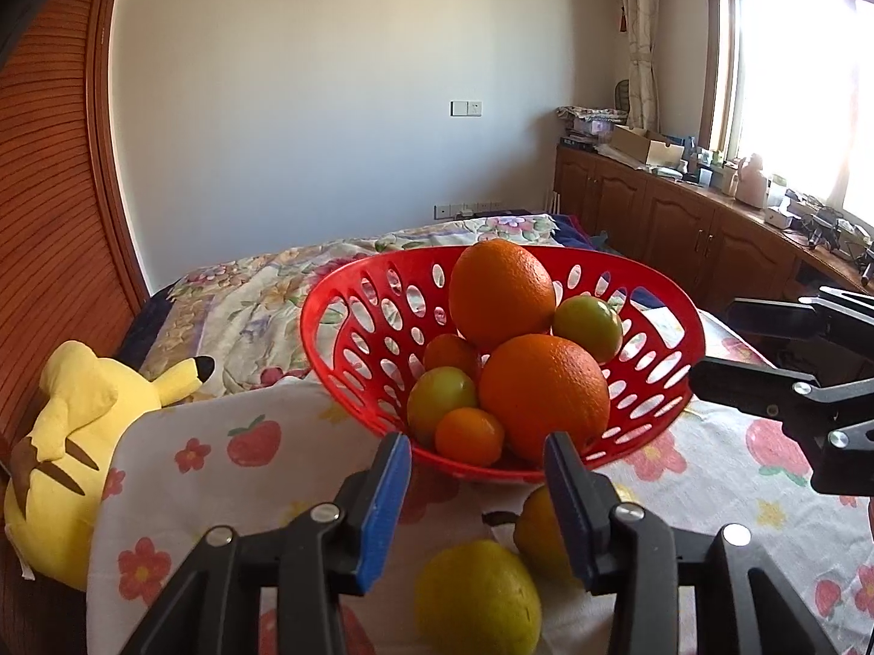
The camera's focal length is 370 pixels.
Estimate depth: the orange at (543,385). 20.0 cm or so.
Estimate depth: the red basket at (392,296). 28.2 cm or so.
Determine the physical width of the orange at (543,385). Somewhere near 6.6 cm.
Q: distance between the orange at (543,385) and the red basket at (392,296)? I'd say 14.4 cm.
